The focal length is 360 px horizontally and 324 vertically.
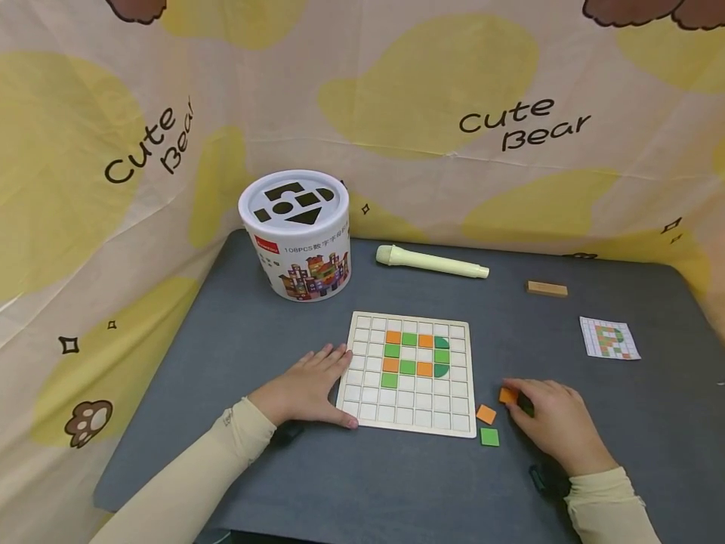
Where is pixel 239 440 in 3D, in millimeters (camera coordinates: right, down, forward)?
(-154, 234, 446)

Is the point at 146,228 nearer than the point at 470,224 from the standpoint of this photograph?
Yes

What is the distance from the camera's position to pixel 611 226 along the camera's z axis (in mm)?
685

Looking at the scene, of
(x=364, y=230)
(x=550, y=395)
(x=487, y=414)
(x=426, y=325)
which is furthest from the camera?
(x=364, y=230)

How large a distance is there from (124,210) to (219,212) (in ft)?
0.917

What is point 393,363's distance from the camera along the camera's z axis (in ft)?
2.070

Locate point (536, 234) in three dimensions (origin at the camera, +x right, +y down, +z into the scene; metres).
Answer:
(0.351, -0.083, 0.720)

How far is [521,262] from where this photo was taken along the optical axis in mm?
777

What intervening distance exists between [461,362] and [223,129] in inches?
24.40

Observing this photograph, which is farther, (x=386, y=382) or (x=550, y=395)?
(x=386, y=382)

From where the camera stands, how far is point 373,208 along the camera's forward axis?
72.7 cm

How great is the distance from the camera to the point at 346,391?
59.8 cm

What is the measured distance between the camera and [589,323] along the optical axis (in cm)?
68.8

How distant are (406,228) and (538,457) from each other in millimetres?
493

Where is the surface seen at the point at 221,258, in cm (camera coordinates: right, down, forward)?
(-30.8, -3.2, 78.0)

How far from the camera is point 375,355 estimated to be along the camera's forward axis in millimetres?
641

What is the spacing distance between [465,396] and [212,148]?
2.097 feet

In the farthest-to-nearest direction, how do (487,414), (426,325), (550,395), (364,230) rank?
(364,230), (426,325), (487,414), (550,395)

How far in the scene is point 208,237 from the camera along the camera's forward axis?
0.731 metres

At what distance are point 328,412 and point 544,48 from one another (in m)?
0.615

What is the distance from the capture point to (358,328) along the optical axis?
2.222 ft

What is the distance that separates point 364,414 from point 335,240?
1.047 feet

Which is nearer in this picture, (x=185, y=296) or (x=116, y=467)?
(x=116, y=467)
